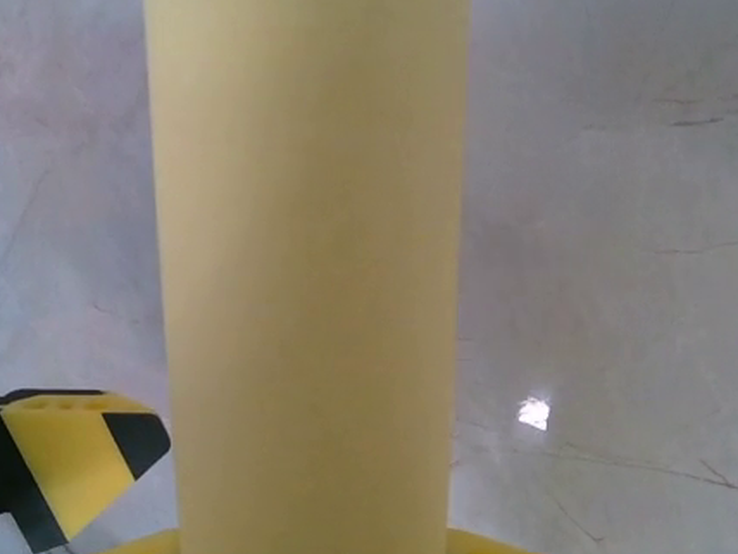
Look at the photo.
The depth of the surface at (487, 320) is 7.6 in.
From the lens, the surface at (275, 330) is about 2.4 in away.
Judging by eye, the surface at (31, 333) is 16.9 in from the camera.
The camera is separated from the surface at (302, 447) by 2.4 in.
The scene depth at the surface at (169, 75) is 2.4 in.
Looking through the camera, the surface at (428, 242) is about 2.5 in away.
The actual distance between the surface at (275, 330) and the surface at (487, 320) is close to 5.4 in.
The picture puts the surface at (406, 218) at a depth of 2.4 in.
